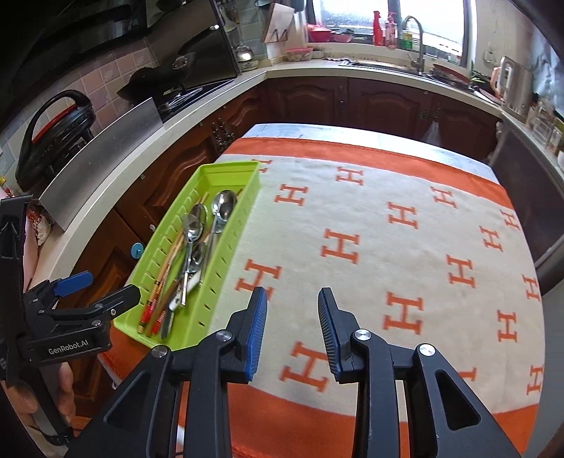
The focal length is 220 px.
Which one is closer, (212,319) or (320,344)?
(320,344)

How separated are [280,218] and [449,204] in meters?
0.289

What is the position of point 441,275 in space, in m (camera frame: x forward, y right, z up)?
(0.228, 0.192, -0.042)

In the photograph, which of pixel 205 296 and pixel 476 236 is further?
pixel 476 236

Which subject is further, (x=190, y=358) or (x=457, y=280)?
(x=457, y=280)

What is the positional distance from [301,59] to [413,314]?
1.262m

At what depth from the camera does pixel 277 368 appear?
192mm

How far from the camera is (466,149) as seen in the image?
69.1 centimetres

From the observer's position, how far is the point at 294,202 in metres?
0.329

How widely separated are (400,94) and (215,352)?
3.246 feet

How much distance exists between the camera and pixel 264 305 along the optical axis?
0.113m

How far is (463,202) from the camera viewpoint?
0.969 ft

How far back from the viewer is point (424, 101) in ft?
2.053

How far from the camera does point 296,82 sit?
0.742m

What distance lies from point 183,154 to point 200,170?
0.690 ft

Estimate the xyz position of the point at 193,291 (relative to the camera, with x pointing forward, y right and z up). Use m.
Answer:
(0.252, -0.125, -0.063)

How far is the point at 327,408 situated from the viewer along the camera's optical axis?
0.530 feet
